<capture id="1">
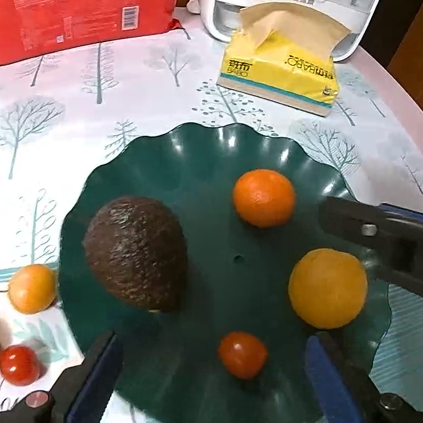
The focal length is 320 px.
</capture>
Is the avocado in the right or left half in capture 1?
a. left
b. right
a
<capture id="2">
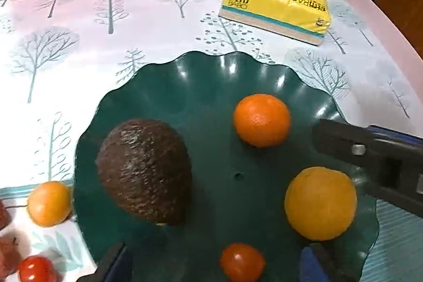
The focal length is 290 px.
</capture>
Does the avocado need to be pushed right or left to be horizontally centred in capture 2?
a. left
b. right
b
